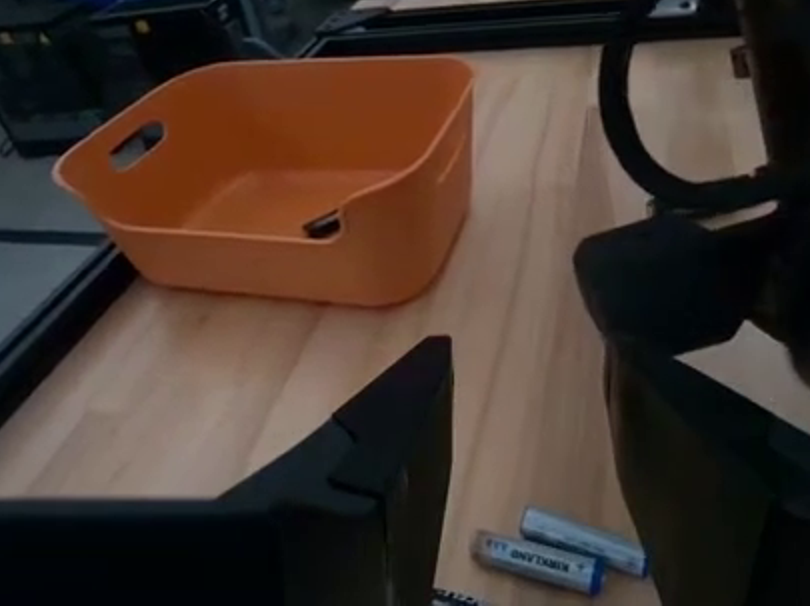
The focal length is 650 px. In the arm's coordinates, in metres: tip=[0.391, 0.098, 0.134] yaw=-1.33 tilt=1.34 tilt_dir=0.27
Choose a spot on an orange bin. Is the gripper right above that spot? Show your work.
Orange bin: at (291, 177)
Where the gripper would land: below the image
Gap right in the image ~ -0.141 m
Gap up in the image ~ 0.311 m
Image right, in the arm's axes = (cos(yaw), sin(yaw)) = (cos(-1.33), sin(-1.33)) = (0.238, -0.971)
Image up, in the arm's axes = (-sin(yaw), cos(yaw)) = (0.971, 0.238)
Move = gap right * image right + gap up * image up = -0.141 * (0.238, -0.971) + 0.311 * (0.971, 0.238) = (0.268, 0.211) m
New position = tip + move = (0.391, 0.098) + (0.268, 0.211) = (0.659, 0.309) m
Length of the move = sqrt(0.268**2 + 0.211**2) = 0.341 m
Lined up (within 0.02 m)? 0.341 >= 0.02, so no
